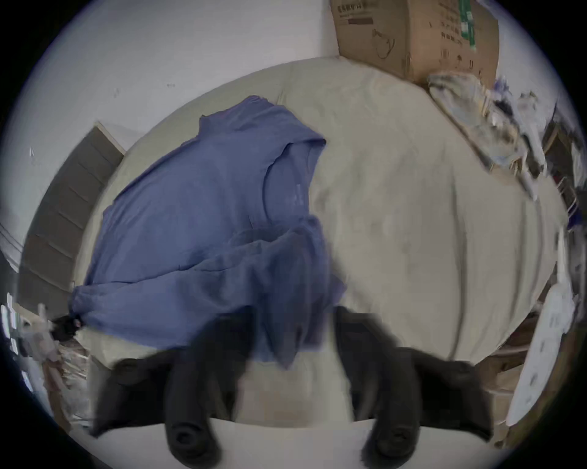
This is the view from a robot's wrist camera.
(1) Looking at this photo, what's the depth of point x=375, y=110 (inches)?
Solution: 9.4in.
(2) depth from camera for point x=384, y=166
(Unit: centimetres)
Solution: 18.3cm.
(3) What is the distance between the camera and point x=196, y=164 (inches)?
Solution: 12.6in.
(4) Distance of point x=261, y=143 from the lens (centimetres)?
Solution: 27.4cm.
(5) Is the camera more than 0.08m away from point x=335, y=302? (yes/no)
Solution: Yes.
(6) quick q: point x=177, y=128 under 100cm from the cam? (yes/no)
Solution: Yes.
